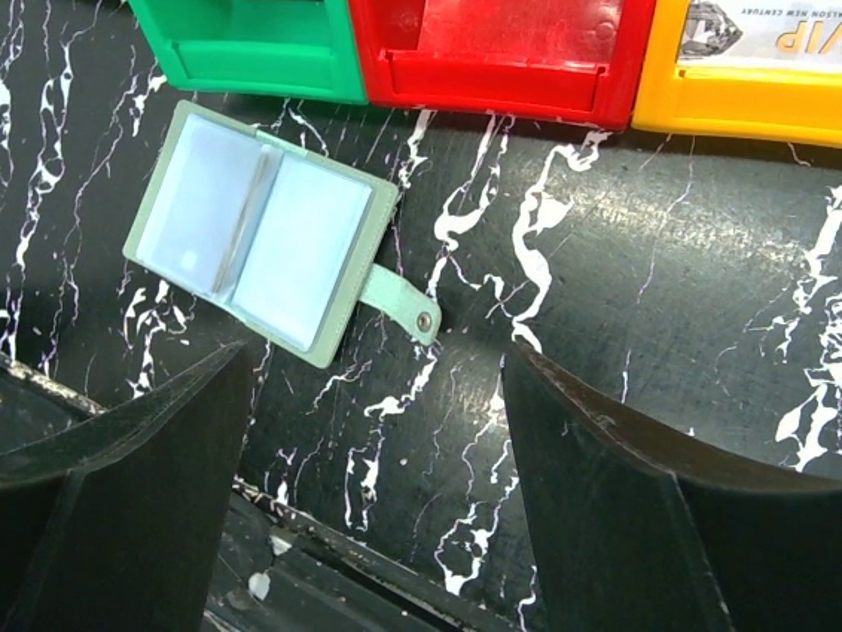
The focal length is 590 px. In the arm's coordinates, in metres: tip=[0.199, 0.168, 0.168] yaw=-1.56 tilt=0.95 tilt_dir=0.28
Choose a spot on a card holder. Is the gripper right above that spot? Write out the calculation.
Card holder: pixel (264, 231)
Spot straight below the gripper: (486, 332)
Offset right in the image: about -0.121 m
Offset up in the image: about 0.054 m
Image right, in the arm's axes = (cos(yaw), sin(yaw)) = (cos(-1.56), sin(-1.56)) = (0.011, -1.000)
Image up, in the arm's axes = (-sin(yaw), cos(yaw)) = (1.000, 0.011)
Move = offset right * image right + offset up * image up = -0.121 * (0.011, -1.000) + 0.054 * (1.000, 0.011) = (0.053, 0.122) m
New position = tip + move = (0.199, 0.168) + (0.053, 0.122) = (0.252, 0.290) m
Length of the move = sqrt(0.053^2 + 0.122^2) = 0.133 m
Lined up (within 0.02 m)? 0.133 >= 0.02, so no
